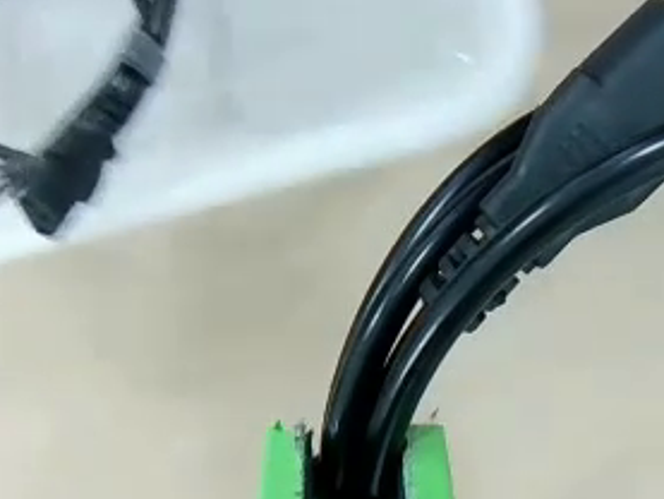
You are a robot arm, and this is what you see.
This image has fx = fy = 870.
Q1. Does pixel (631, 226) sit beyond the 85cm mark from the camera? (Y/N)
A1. N

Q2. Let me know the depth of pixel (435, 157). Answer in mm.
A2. 386mm

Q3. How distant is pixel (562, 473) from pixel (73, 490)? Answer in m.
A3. 0.264m

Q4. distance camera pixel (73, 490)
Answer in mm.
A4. 458mm

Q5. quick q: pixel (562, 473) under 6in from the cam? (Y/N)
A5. N

